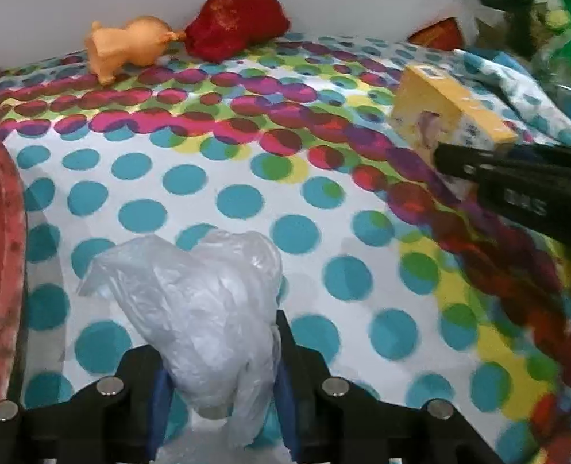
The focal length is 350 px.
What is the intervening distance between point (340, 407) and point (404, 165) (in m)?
0.178

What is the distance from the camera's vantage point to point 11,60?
25.6cm

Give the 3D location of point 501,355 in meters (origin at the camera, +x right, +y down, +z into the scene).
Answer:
(0.108, 0.058, 0.141)

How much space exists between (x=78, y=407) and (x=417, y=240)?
16.8 cm

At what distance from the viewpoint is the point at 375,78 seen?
29.4cm

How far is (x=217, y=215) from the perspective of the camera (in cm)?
17.1

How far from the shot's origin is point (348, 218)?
0.182 meters

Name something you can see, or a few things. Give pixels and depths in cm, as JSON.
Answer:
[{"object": "crumpled plastic bag", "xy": [199, 305], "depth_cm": 8.7}, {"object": "red tray", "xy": [10, 196], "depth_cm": 11.4}]

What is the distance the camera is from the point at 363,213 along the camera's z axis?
0.607 feet

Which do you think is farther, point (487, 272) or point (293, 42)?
point (293, 42)

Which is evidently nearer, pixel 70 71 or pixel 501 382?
pixel 501 382

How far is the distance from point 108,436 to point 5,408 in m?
0.026

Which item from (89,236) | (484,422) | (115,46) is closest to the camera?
(484,422)

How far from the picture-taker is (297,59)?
296mm

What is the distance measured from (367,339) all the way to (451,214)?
101 mm

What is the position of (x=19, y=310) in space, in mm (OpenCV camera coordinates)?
(-84, 27, 88)

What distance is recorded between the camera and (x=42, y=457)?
0.054 m

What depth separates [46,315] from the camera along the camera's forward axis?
0.401 feet
